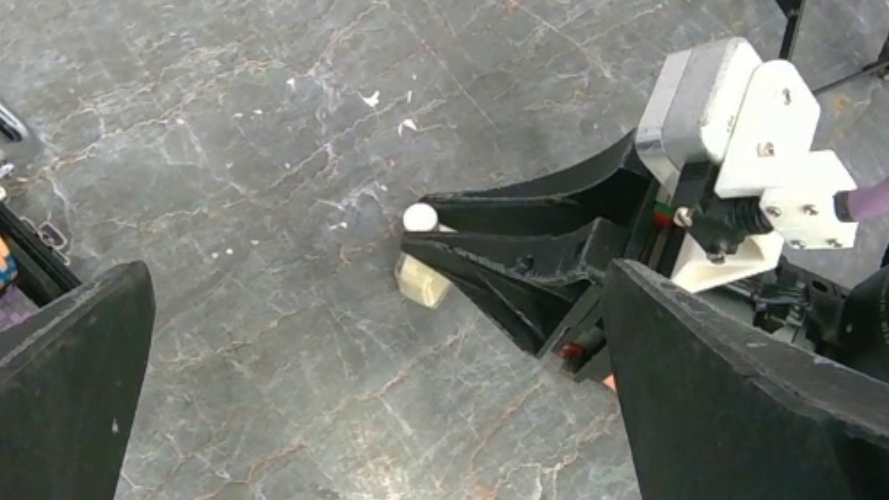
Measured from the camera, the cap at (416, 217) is 13.8 inches away.
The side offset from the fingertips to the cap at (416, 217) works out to 0.6 inches right.
